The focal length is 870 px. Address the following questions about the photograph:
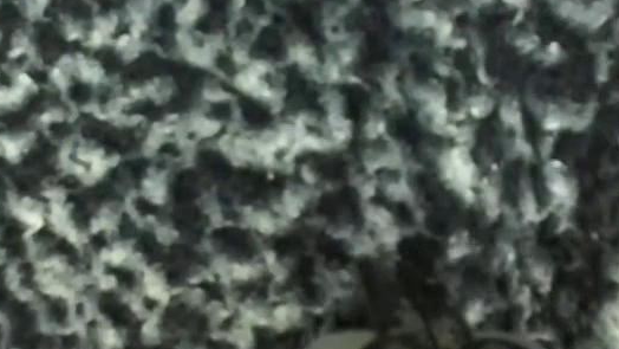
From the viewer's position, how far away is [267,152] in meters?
0.167

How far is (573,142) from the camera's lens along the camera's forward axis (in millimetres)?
171

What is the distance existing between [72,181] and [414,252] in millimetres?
68

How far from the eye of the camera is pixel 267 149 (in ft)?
0.546

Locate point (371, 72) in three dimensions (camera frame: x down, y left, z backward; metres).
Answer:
(-0.019, -0.011, -0.166)

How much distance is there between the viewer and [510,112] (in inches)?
6.61

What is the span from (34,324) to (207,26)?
6.8 cm

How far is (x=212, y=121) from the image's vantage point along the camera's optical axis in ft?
0.548

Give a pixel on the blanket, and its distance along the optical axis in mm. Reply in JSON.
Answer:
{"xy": [4, 112], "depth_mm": 169}

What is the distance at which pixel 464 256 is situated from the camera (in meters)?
0.168

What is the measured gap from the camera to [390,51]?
165mm

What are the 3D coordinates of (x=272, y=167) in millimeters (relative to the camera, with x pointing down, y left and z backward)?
(-1, 7, -167)

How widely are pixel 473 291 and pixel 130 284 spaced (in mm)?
67

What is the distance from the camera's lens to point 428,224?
0.167m

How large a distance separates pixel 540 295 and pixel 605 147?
0.101 ft
